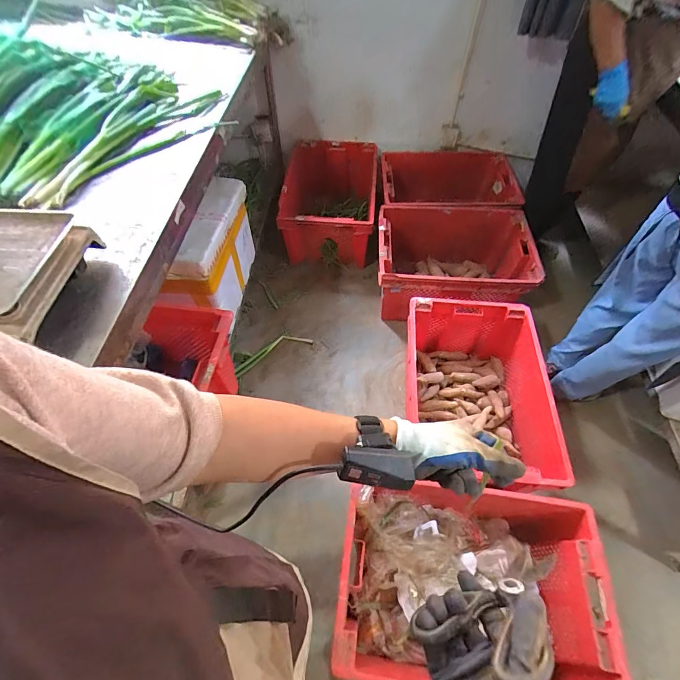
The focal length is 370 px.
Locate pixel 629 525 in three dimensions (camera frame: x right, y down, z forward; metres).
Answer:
(0.965, 0.619, 1.234)

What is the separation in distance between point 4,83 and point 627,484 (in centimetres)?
224.3

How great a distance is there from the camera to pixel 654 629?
3.611 feet

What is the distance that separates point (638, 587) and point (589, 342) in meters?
0.793

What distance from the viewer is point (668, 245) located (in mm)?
952

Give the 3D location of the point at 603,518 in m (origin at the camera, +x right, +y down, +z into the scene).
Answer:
(0.898, 0.608, 1.262)

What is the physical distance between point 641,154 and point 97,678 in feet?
6.571

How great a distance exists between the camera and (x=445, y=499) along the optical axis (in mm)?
1097

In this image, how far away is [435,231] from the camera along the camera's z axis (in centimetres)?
182.9

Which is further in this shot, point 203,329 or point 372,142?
point 372,142

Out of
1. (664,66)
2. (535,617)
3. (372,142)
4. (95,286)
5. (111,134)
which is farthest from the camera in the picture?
(372,142)

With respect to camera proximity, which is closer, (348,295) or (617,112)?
(617,112)

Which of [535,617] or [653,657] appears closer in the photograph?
[535,617]

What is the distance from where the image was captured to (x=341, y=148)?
2284mm

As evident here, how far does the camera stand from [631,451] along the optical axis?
1308 millimetres

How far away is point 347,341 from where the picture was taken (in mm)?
1730

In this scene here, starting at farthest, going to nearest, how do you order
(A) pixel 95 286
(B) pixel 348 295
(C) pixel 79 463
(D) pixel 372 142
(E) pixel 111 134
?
(D) pixel 372 142 > (B) pixel 348 295 > (E) pixel 111 134 > (A) pixel 95 286 > (C) pixel 79 463

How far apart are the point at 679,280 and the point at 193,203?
4.271 ft

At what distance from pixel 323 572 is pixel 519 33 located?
6.489ft

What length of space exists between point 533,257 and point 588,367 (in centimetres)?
54.0

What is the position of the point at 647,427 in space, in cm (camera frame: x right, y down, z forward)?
(109.1, 31.2, 131.4)

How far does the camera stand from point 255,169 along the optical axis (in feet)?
7.935

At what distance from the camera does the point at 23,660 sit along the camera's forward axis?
147mm
